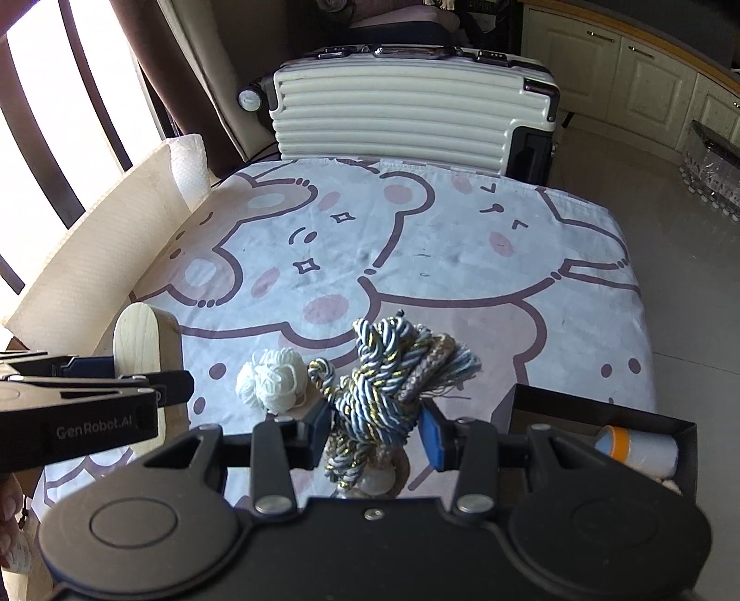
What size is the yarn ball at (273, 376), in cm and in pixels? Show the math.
Physical size: about 5.6 cm
Edges: (263, 407), (283, 348)
Apparent size = sqrt((283 - 263)^2 + (407 - 348)^2) = 62 px
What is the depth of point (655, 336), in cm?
51.0
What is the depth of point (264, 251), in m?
0.447
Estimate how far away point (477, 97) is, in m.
0.414
